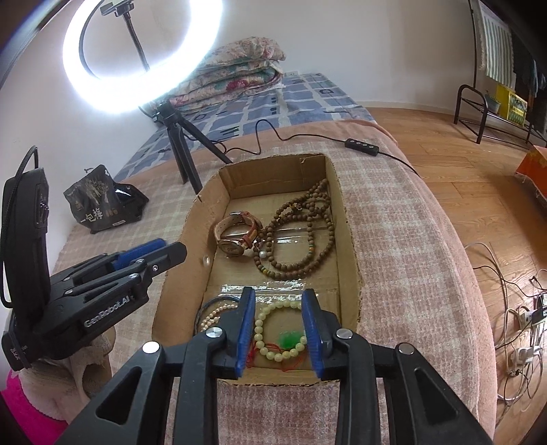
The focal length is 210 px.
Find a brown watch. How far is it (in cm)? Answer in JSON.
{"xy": [232, 248], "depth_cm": 25.0}
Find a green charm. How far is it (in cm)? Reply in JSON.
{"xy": [287, 340], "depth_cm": 18.0}
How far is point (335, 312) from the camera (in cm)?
18.9
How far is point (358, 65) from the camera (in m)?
1.043
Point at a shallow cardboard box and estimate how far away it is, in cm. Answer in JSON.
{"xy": [255, 186], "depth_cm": 31.3}
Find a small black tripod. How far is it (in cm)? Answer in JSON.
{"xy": [168, 115], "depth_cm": 26.8}
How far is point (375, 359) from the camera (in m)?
0.062
